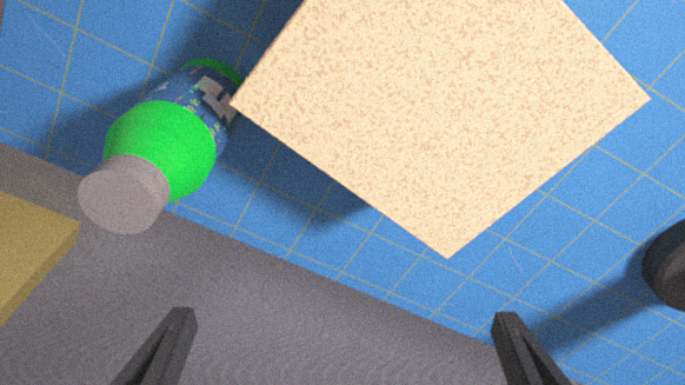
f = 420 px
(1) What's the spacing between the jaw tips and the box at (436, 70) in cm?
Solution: Close to 10.9cm.
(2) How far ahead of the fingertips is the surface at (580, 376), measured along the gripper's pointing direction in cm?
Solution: 16.6cm ahead.
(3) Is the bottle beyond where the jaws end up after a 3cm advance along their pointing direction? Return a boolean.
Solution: True
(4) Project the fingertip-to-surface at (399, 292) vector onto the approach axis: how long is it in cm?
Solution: 17.1cm along the approach axis.
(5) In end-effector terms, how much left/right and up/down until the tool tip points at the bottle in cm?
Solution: The move is 7.7cm to the left and 0.9cm up.
